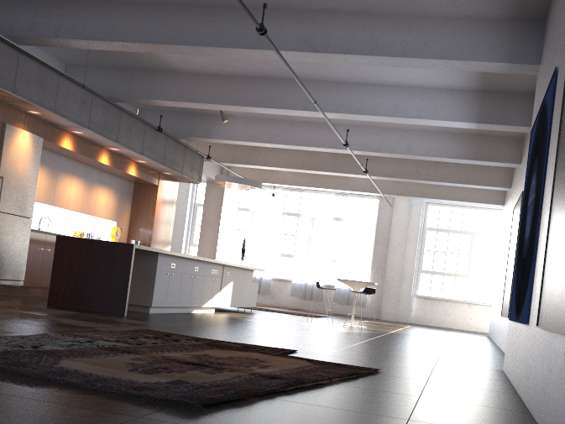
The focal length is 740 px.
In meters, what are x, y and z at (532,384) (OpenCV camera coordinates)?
(1.73, 1.19, 5.01)

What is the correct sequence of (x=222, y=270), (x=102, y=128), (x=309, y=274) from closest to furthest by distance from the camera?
(x=102, y=128) < (x=222, y=270) < (x=309, y=274)

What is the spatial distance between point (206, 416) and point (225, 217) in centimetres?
1822

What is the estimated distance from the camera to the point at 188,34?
948 centimetres

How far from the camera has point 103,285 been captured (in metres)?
9.95

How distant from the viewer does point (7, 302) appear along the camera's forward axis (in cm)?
965

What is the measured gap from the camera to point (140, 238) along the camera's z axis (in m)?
15.9

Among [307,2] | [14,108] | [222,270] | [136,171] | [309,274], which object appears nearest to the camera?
[307,2]

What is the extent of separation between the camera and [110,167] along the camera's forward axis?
13994 millimetres

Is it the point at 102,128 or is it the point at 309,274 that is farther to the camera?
the point at 309,274

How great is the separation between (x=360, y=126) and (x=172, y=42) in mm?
6020

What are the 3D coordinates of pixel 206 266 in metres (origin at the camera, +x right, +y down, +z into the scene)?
(-1.33, 0.96, 13.08)

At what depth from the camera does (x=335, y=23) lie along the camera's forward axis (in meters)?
9.05

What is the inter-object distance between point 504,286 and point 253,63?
6861 millimetres

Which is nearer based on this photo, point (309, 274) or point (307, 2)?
point (307, 2)

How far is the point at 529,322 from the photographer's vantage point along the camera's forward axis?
584 centimetres

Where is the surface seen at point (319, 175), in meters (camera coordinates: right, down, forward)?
(1.03, -1.02, 20.78)

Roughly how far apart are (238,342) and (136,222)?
8.85m

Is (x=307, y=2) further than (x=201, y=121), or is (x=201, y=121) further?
(x=201, y=121)

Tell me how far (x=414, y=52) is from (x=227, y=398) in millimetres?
5967

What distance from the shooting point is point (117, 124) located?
12.9 meters

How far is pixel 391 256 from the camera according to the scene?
891 inches

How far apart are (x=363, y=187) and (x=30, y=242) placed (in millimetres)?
10832
